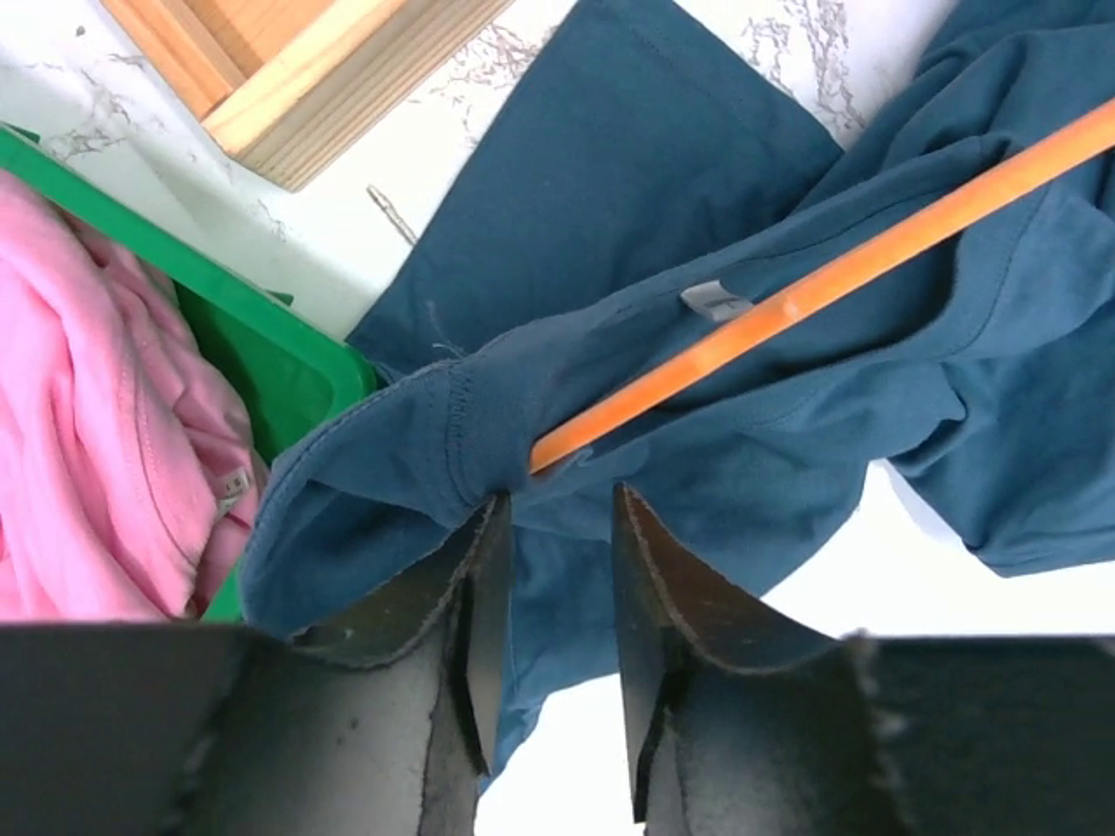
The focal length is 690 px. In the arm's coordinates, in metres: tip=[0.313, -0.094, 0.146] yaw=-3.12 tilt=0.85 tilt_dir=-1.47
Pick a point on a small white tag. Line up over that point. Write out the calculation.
Small white tag: at (709, 300)
Going straight down, the gripper lands at: (582, 470)
Offset right in the picture ~ 0.037 m
Offset up in the picture ~ 0.050 m
Picture right, in the arm's axes = (cos(yaw), sin(yaw)) = (cos(-3.12), sin(-3.12)) = (-1.000, -0.022)
Picture up, in the arm's axes = (-sin(yaw), cos(yaw)) = (0.022, -1.000)
Move = offset right * picture right + offset up * picture up = 0.037 * (-1.000, -0.022) + 0.050 * (0.022, -1.000) = (-0.036, -0.051) m
Goal = tip + move = (0.313, -0.094) + (-0.036, -0.051) = (0.277, -0.145) m
Distance to move = sqrt((-0.036)**2 + (-0.051)**2) = 0.062 m
Already lined up (within 0.02 m)? 0.062 >= 0.02, so no
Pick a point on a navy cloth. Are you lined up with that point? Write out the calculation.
Navy cloth: at (640, 173)
Going straight down, the gripper lands at: (582, 470)
Offset right in the picture ~ 0.019 m
Offset up in the picture ~ 0.113 m
Picture right, in the arm's axes = (cos(yaw), sin(yaw)) = (cos(-3.12), sin(-3.12)) = (-1.000, -0.022)
Picture up, in the arm's axes = (-sin(yaw), cos(yaw)) = (0.022, -1.000)
Move = offset right * picture right + offset up * picture up = 0.019 * (-1.000, -0.022) + 0.113 * (0.022, -1.000) = (-0.017, -0.113) m
Goal = tip + move = (0.313, -0.094) + (-0.017, -0.113) = (0.296, -0.207) m
Distance to move = sqrt((-0.017)**2 + (-0.113)**2) = 0.114 m
Lined up (within 0.02 m)? 0.114 >= 0.02, so no
